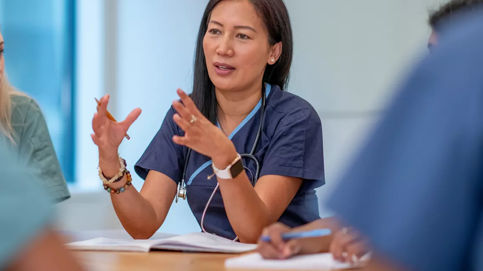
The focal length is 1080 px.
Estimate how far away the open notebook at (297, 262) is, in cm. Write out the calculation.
Opposite edges: (224, 261), (365, 261)
Actual size across the view ≈ 21.7 cm
Size in pixels = 365 − 224 = 141 px
Depth = focal length × actual size ÷ size in pixels = 1080 × 21.7 ÷ 141 = 166.2 cm
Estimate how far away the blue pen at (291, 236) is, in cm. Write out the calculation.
Opposite edges: (260, 239), (331, 231)
Actual size across the view ≈ 11.1 cm
Size in pixels = √((331 − 260)² + (239 − 231)²) = 71 px
Depth = focal length × actual size ÷ size in pixels = 1080 × 11.1 ÷ 71 = 168.8 cm
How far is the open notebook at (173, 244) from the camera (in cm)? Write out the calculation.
Opposite edges: (69, 243), (255, 245)
Actual size across the view ≈ 31.0 cm
Size in pixels = √((255 − 69)² + (245 − 243)²) = 186 px
Depth = focal length × actual size ÷ size in pixels = 1080 × 31.0 ÷ 186 = 180.0 cm
